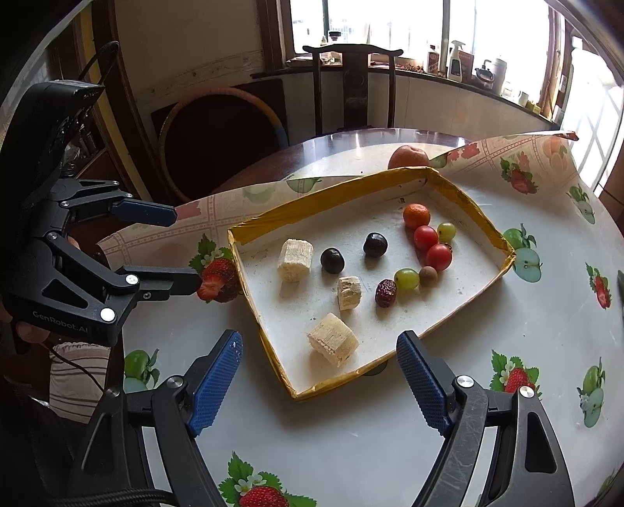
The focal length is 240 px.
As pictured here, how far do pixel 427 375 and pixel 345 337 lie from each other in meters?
0.104

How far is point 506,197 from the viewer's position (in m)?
0.304

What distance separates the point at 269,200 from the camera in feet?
1.009

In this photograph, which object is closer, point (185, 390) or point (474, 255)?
point (185, 390)

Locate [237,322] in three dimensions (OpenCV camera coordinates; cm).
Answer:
(-7.8, 7.1, 23.5)

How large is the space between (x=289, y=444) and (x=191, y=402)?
136 millimetres

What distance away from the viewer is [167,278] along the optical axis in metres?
0.118

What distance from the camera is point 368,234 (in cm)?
29.1

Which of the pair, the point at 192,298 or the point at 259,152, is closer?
the point at 192,298

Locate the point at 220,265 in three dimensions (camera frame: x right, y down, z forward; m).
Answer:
(-0.113, 0.014, 0.282)

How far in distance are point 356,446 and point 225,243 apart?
0.267m

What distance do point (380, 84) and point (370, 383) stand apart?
123.6cm

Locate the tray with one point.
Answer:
(390,357)

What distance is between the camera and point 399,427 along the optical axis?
153 millimetres

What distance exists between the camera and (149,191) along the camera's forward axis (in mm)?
1168

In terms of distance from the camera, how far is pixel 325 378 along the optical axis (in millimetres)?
185

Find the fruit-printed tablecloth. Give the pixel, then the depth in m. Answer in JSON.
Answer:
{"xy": [507, 312], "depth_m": 0.207}

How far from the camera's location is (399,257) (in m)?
0.266

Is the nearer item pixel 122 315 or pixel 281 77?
pixel 122 315
